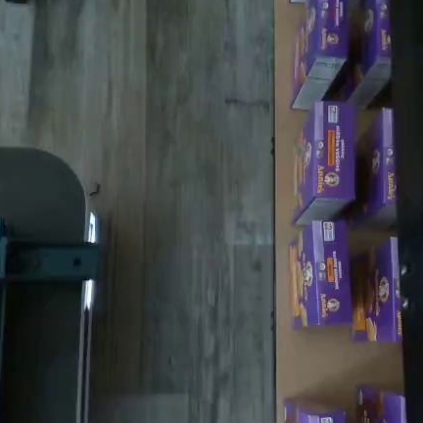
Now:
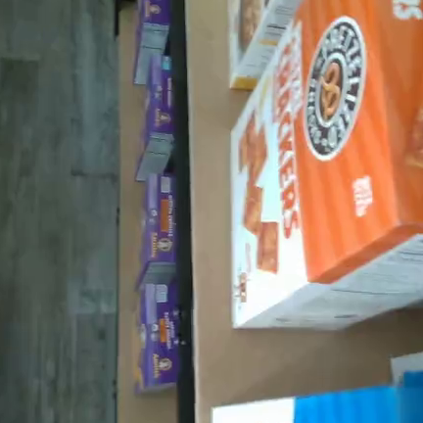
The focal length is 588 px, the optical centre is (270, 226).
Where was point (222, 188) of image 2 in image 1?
out of view
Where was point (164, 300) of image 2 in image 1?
[332, 238]
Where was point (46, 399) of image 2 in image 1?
[207, 326]
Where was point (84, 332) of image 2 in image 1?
[241, 263]
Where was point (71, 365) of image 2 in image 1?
[230, 295]
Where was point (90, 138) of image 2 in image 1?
[243, 63]
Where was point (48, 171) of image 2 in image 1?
[203, 99]
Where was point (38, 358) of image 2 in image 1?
[199, 287]
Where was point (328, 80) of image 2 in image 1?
out of view
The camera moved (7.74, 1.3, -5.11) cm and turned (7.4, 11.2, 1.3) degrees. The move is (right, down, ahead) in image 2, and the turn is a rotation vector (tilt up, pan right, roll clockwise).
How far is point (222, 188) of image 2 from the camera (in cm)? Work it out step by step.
Same point in image 1: out of view, so can't triangulate
Depth by eye ≈ 40.3 cm
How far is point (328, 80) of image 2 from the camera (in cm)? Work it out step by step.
Same point in image 1: out of view, so can't triangulate
Depth by eye ≈ 24.4 cm
